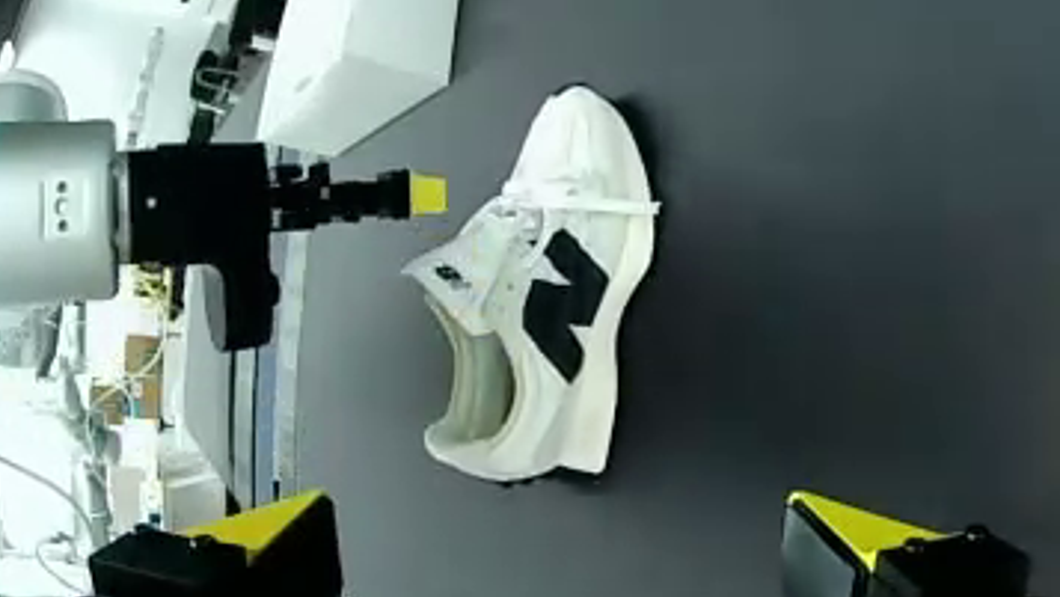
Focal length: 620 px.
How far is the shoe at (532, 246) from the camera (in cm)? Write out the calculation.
Real size ≈ 28.0 cm
Edges: (481, 478), (567, 89)
Size in the image = √((567 − 481)² + (478 − 89)²) = 398 px
Distance from the camera = focal length × real size / size in the image = 620 × 28.0 / 398 = 43.6 cm
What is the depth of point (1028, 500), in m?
0.225
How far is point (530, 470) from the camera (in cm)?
39.6
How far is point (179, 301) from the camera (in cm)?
349.5
